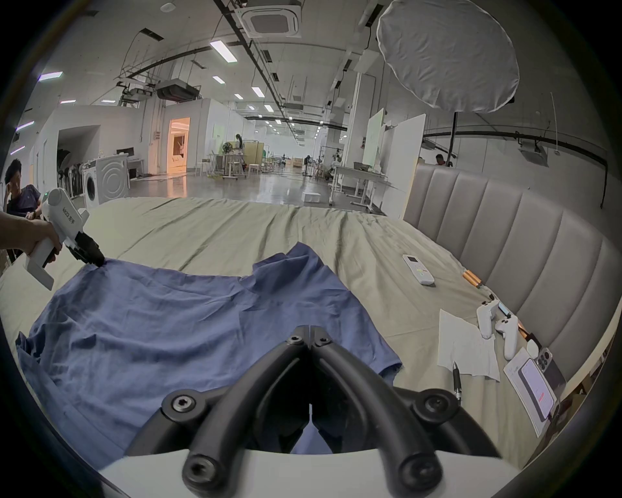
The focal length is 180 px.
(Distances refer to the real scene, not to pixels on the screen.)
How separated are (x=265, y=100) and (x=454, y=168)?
799.0 centimetres

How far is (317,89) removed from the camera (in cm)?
555.8

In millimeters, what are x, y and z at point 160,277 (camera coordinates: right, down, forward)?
(-291, 55, 276)

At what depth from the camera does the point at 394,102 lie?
4688mm

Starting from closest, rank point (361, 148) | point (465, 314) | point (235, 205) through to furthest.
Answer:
point (465, 314) < point (235, 205) < point (361, 148)

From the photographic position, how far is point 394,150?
9.392 feet

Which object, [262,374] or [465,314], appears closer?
[262,374]

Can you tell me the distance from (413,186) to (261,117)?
7322 millimetres

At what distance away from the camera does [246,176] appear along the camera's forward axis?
5.412 metres

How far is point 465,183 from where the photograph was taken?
1.740 ft

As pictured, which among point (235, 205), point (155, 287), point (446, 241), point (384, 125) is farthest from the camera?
point (384, 125)

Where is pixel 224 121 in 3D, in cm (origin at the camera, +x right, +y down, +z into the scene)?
(-350.2, -515.6, 569.6)

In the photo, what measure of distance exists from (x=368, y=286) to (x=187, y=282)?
36.4 cm

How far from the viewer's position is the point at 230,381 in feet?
0.528

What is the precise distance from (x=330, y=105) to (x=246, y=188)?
5258 millimetres

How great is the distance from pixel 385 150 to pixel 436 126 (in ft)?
19.023

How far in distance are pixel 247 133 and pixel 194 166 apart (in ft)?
7.959

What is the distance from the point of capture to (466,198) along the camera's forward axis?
524 millimetres

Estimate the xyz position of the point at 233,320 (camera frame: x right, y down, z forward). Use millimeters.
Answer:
(-117, 106, 248)

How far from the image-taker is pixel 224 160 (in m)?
5.198

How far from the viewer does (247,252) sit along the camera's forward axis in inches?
16.95

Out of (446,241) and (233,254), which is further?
(446,241)
